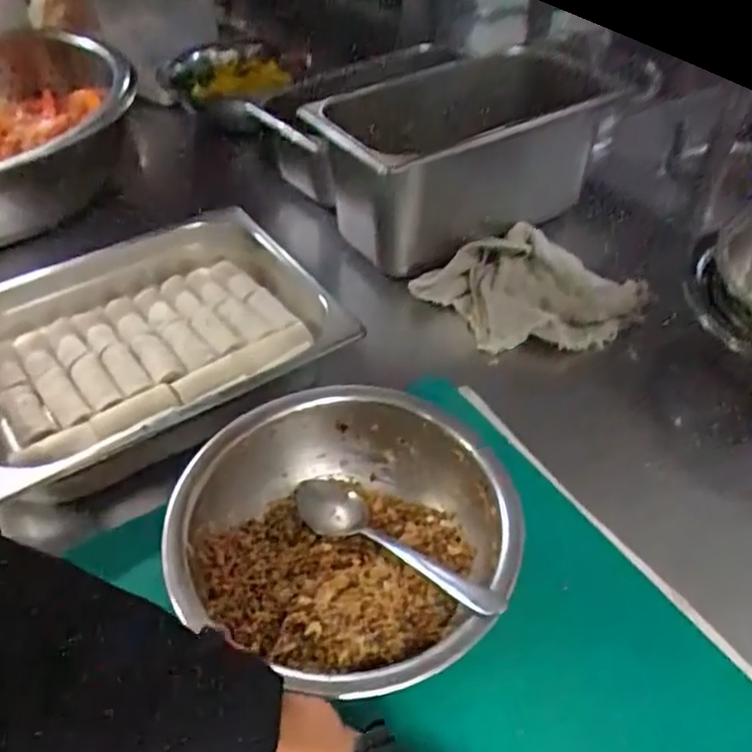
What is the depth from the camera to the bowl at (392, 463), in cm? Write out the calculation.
Edges: (161, 541), (524, 541)
True size across the line of sight ≈ 23.8 cm
Size in the image = 524 - 161 = 363 px
Focal length ≈ 680 px
Distance from the camera = focal length · true size / size in the image = 680 · 23.8 / 363 = 44.6 cm
